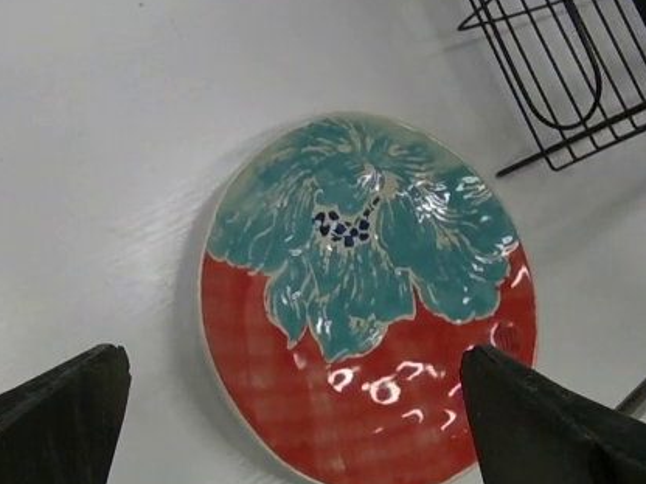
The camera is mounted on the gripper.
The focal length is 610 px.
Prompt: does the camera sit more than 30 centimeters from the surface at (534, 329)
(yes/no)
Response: Yes

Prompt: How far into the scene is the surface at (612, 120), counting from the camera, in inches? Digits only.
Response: 17.0

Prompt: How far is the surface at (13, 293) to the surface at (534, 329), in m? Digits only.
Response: 0.294

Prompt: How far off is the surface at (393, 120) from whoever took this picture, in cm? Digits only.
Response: 36.4

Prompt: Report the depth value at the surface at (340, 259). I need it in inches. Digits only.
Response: 13.6

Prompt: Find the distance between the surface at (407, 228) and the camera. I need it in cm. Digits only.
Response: 37.1

